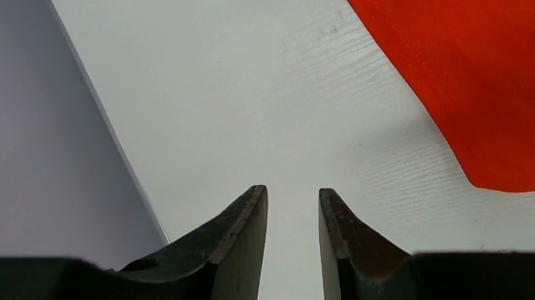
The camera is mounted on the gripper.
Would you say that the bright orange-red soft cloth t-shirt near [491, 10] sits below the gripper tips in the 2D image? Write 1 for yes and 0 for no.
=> 0
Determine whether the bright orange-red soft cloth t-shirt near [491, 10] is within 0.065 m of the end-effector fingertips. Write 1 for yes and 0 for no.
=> 0
